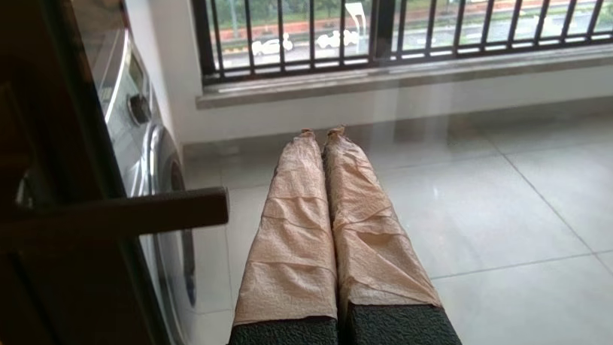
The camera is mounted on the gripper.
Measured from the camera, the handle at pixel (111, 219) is 0.22m away.
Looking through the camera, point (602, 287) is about 1.57m away.
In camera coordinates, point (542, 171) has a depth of 2.03m.
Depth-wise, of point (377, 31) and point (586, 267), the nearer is point (586, 267).
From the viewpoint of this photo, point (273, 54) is 2.15m away.
